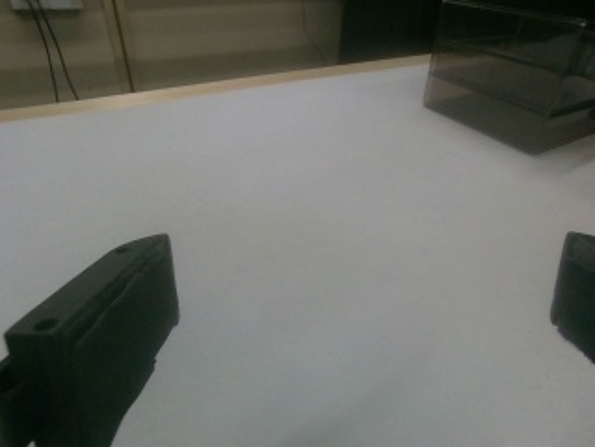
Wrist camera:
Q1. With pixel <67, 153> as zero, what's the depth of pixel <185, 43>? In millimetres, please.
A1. 1039 mm

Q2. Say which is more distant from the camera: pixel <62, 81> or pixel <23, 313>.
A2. Pixel <62, 81>

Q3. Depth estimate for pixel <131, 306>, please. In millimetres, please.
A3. 71 mm

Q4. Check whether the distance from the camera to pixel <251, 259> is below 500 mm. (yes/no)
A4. Yes

